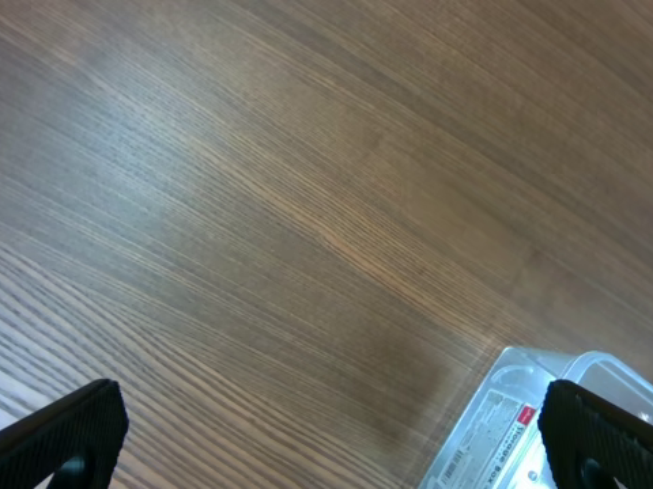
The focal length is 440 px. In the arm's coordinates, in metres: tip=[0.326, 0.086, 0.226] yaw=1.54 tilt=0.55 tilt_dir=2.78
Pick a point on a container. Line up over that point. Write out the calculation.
Container: pixel (491, 457)
Where the gripper would land: (272, 311)
Offset right in the image ~ 0.130 m
Offset up in the image ~ -0.083 m
Image right, in the arm's axes = (cos(yaw), sin(yaw)) = (cos(1.54), sin(1.54)) = (0.031, 1.000)
Image up, in the arm's axes = (-sin(yaw), cos(yaw)) = (-1.000, 0.031)
Move = offset right * image right + offset up * image up = 0.130 * (0.031, 1.000) + (-0.083) * (-1.000, 0.031) = (0.087, 0.127) m
New position = tip + move = (0.326, 0.086) + (0.087, 0.127) = (0.413, 0.213) m
Length of the move = sqrt(0.087**2 + 0.127**2) = 0.154 m
Lined up already (within 0.02 m)? 0.154 >= 0.02, so no
